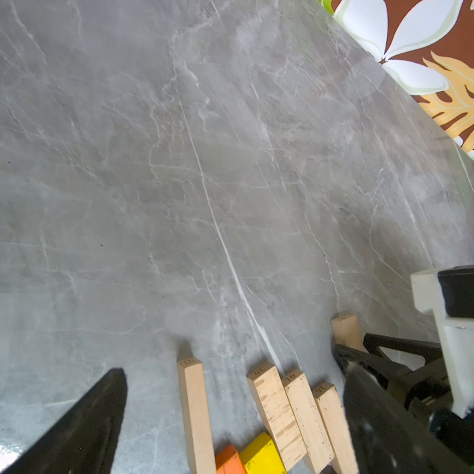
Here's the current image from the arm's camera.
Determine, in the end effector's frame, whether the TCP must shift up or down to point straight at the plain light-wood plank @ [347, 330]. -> Down.
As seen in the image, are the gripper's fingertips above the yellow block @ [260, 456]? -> Yes.
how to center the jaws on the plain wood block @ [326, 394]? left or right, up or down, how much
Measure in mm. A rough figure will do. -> Right by 88mm / down by 153mm.
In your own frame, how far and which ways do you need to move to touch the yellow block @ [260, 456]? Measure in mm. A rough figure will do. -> Right by 22mm / down by 160mm / forward by 53mm.
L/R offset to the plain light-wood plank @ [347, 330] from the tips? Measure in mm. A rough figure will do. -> Right by 123mm.
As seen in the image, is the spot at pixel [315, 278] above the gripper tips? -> Yes.
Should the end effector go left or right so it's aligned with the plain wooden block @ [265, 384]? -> Right.
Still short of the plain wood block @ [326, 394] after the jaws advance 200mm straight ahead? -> No.
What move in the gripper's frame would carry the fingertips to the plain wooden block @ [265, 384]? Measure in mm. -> Right by 28mm / down by 124mm / forward by 88mm.
